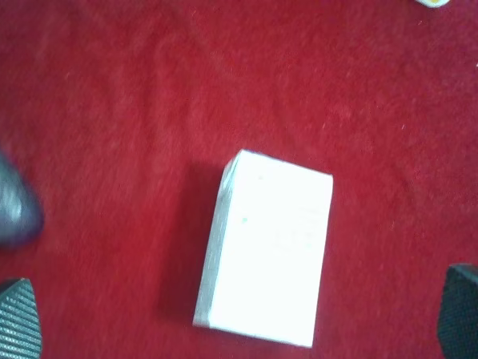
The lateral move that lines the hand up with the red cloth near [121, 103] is 2.8 in to the left.
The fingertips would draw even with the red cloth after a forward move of 9.0 in.
